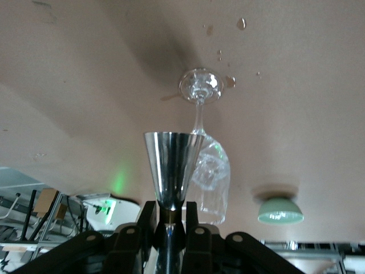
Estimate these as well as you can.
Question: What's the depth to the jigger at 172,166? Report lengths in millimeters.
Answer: 132 mm

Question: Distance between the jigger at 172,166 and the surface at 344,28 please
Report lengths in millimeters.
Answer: 262 mm

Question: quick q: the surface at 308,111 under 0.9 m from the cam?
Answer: yes

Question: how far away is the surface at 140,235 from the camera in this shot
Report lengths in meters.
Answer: 0.12 m

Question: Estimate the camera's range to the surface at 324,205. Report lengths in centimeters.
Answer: 71 cm

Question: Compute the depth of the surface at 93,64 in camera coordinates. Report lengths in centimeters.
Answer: 32 cm

